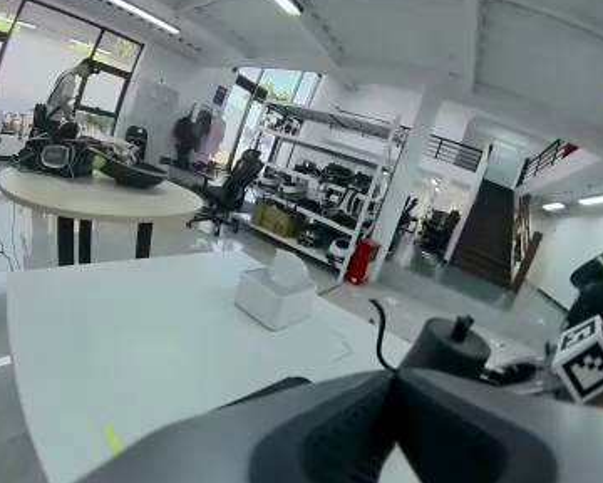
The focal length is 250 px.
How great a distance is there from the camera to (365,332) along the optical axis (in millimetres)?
543

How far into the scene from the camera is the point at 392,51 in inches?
100.93

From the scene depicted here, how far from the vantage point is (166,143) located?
509.0cm

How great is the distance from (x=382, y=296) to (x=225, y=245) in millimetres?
1836

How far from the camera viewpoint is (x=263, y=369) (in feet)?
1.261

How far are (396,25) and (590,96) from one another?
7.168 feet

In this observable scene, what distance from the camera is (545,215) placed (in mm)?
3532

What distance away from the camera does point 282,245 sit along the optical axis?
11.199 ft

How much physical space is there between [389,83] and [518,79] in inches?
64.25

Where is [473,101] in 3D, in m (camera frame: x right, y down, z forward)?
(1.898, -1.715, 2.283)

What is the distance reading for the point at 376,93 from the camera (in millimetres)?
4327

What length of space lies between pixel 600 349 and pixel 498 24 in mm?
2588

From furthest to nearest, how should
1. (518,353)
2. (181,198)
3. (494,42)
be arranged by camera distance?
(518,353) → (494,42) → (181,198)

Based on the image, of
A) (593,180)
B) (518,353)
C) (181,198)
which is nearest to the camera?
(181,198)

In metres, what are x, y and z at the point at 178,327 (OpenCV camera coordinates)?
(-0.211, 0.140, 0.424)

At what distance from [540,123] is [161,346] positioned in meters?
3.580

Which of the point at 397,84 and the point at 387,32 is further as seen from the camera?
the point at 397,84

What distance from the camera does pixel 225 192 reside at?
3.019m

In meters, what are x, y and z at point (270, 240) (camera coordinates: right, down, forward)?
(-0.417, -0.012, 3.511)

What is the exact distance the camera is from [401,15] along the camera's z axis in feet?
6.152

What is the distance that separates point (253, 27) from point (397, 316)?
4.329 meters

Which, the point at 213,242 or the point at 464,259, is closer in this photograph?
the point at 213,242

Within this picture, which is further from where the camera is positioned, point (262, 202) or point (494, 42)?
point (262, 202)
